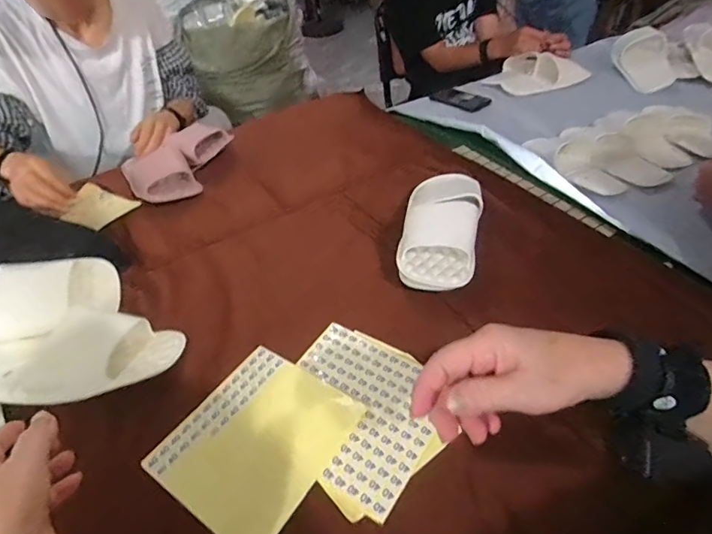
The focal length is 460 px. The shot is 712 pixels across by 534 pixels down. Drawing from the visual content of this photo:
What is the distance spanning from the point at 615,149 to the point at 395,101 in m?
1.22

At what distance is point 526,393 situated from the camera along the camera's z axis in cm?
29.4

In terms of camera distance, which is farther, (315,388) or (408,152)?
(408,152)

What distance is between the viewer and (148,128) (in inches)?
36.07

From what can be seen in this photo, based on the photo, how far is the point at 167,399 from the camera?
505 mm

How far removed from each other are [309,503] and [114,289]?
1.265 feet

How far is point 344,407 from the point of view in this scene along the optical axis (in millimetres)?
469

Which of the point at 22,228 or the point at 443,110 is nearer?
the point at 22,228

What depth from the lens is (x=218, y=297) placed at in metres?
0.62

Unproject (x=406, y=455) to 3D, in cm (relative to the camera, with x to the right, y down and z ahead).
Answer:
(4.7, 17.6, 42.4)

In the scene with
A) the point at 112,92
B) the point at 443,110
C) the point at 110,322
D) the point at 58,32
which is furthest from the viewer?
the point at 443,110

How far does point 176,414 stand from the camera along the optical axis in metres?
0.49

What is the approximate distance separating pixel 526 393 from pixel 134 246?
2.075 ft

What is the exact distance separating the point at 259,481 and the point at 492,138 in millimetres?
869

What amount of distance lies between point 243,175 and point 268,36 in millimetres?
2075

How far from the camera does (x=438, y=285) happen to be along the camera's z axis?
1.815 ft

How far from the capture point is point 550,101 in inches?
54.00

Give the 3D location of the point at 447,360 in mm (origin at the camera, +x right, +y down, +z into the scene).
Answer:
(62, 63, 310)

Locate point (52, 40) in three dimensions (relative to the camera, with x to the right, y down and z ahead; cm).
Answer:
(-60.8, -45.5, 92.4)

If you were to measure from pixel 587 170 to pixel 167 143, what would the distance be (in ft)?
2.76

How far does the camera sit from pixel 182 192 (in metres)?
0.82

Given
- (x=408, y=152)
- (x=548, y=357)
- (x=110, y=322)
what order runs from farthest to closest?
(x=408, y=152), (x=110, y=322), (x=548, y=357)

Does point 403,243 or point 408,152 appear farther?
point 408,152
